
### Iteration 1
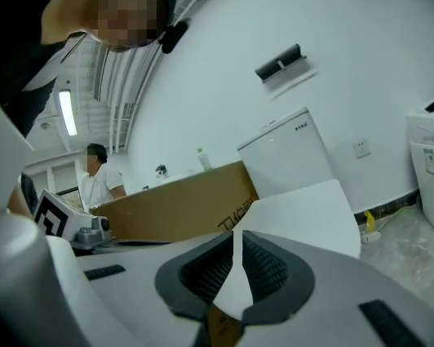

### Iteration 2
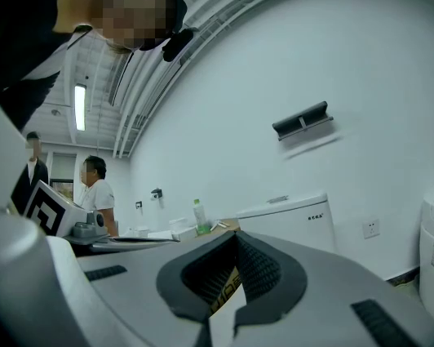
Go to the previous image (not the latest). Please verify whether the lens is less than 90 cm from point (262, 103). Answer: yep
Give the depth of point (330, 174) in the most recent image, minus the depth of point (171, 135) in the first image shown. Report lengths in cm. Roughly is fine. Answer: -100
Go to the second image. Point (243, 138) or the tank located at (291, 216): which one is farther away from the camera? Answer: point (243, 138)
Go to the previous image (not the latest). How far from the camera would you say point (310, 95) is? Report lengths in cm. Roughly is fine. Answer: 47
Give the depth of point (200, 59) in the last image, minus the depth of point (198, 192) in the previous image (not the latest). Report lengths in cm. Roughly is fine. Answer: 84
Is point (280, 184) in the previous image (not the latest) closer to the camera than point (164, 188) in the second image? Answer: yep
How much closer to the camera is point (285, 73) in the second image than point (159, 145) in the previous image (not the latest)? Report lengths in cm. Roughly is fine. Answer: 115
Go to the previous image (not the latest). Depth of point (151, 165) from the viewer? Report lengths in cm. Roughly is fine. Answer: 211
